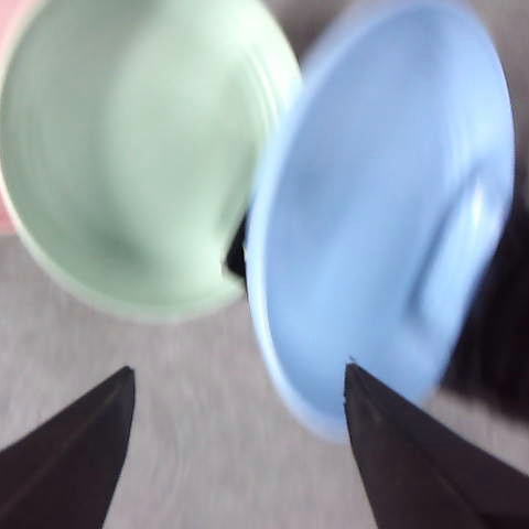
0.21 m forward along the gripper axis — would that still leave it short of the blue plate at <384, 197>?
no
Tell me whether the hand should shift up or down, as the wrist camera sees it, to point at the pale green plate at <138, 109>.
up
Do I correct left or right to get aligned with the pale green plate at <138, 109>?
left
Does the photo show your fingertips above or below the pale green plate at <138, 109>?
below
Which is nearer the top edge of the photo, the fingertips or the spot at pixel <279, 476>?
the fingertips
